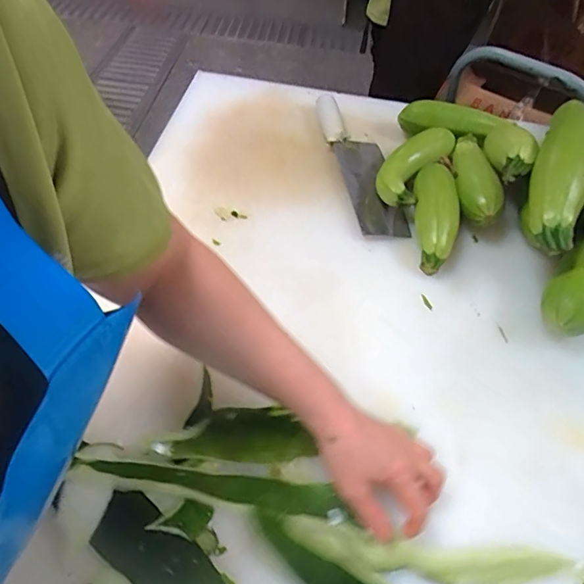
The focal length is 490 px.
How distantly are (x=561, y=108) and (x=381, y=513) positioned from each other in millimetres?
732

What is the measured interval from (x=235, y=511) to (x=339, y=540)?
3.60 inches

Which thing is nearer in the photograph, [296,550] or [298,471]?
[296,550]

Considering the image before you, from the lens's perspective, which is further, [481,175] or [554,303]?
[481,175]

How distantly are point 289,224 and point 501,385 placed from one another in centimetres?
33.1

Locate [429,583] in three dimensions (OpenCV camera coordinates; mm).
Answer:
(112, 238, 397)

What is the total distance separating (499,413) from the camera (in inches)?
19.79

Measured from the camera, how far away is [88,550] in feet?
1.304

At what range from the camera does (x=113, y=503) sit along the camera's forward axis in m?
0.415

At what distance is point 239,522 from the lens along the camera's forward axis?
416mm

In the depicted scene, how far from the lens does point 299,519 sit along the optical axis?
418 millimetres

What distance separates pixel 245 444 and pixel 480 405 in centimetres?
24.7

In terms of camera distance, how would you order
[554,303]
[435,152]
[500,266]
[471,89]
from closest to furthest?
[554,303], [500,266], [435,152], [471,89]

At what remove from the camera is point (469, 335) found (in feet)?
1.818

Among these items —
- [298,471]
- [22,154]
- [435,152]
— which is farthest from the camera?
[435,152]

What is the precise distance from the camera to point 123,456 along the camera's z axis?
43.5 cm

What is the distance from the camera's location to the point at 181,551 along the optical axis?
398 mm

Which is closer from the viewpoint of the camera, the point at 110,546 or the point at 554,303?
the point at 110,546

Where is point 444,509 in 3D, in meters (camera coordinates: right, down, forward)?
(0.137, 0.195, 0.437)

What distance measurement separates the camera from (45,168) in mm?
214

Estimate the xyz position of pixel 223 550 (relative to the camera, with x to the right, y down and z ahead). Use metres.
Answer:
(-0.057, 0.216, 0.406)

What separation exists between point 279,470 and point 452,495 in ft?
0.550

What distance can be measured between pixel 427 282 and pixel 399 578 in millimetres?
323
